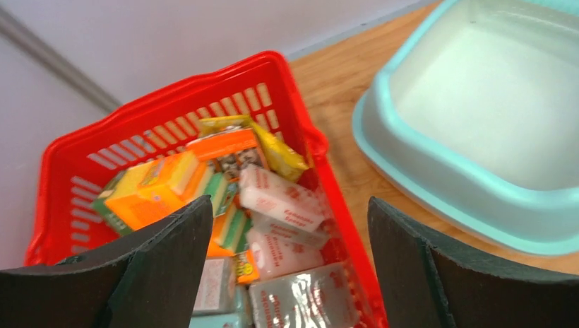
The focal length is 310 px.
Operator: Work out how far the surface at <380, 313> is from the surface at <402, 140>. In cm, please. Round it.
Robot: about 20 cm
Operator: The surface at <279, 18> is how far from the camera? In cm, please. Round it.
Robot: about 61 cm
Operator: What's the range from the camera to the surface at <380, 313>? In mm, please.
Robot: about 227 mm
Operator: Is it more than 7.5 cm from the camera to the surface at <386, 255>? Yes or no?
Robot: yes
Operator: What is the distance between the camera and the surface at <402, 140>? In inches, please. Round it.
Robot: about 14 in
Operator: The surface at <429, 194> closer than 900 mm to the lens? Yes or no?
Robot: yes
